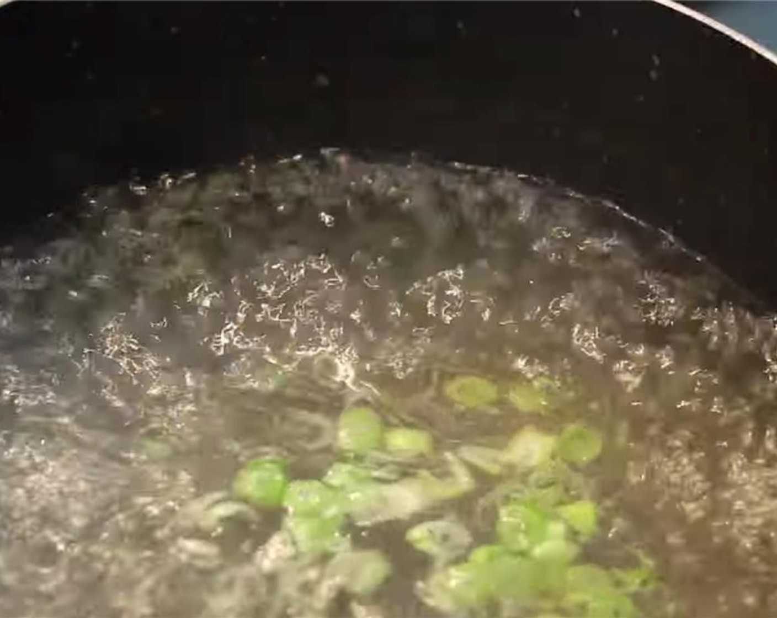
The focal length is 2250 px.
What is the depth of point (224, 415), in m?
0.45
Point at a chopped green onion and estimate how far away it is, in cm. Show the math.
Position in the image: (360, 570)
Edge pixels: (326, 569), (390, 572)
Size in pixels = √((390 − 326)² + (572 − 569)²) = 64 px
Real size ≈ 1.2 cm
Depth = focal length × real size / size in pixels = 2250 × 1.2 / 64 = 42.2 cm
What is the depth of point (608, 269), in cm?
47.8
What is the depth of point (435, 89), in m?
0.48
